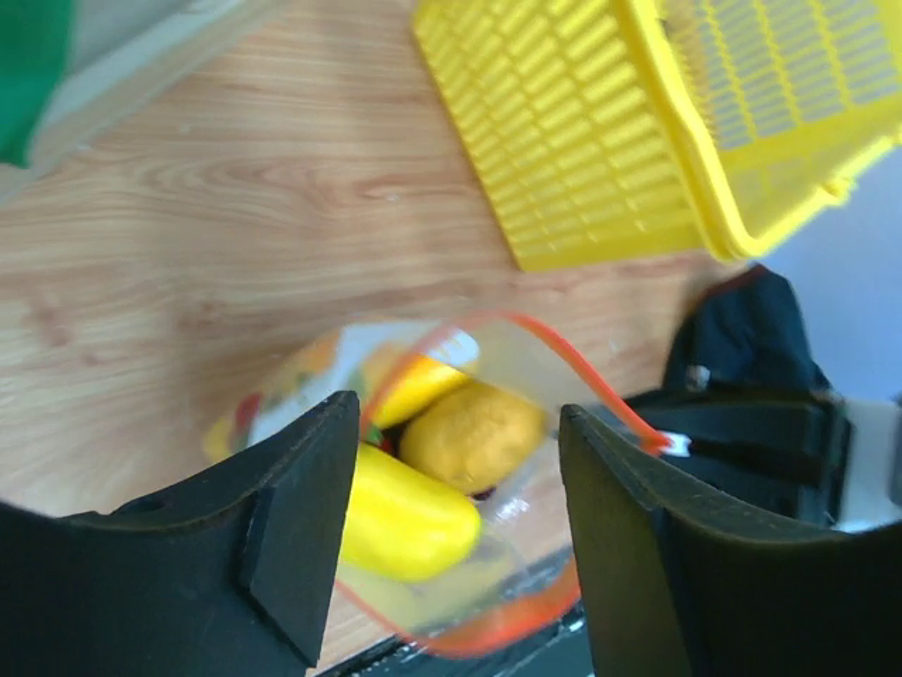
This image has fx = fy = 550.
Sideways adjustment for the yellow fruit at (x=412, y=528) in inches? Roughly is fine. Reply in plain English.
1 inch left, more or less.
How far does the hand have to reach forward to get level with the yellow fruit at (x=412, y=528) in inches? Roughly is fine. Reply in plain English.
1 inch forward.
